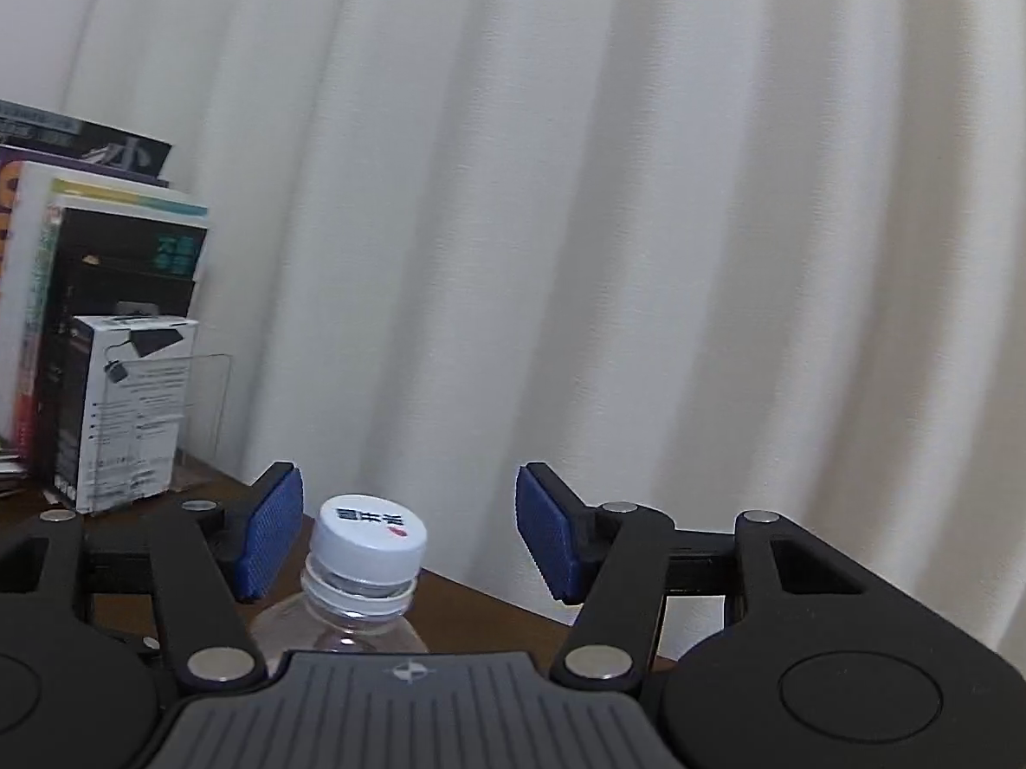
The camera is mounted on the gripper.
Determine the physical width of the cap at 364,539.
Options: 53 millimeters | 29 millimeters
29 millimeters
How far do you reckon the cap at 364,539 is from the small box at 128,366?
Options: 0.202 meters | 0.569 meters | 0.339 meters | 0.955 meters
0.339 meters
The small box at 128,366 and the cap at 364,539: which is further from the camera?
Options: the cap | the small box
the small box
